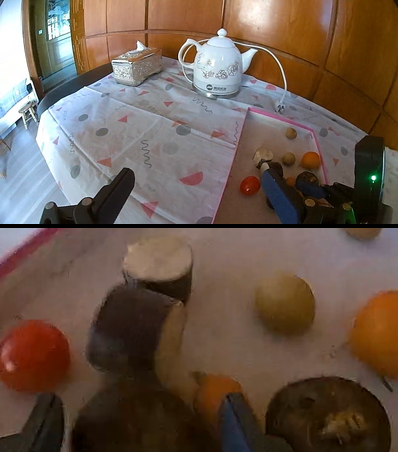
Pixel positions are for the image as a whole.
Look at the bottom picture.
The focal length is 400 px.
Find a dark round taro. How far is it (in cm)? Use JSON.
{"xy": [140, 446], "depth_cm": 10.8}
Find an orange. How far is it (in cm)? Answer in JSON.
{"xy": [397, 333], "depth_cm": 13.0}
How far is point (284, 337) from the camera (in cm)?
16.9
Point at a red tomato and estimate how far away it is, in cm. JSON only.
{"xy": [32, 355], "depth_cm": 14.8}
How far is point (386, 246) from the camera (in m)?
0.201
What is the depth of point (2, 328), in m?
0.182
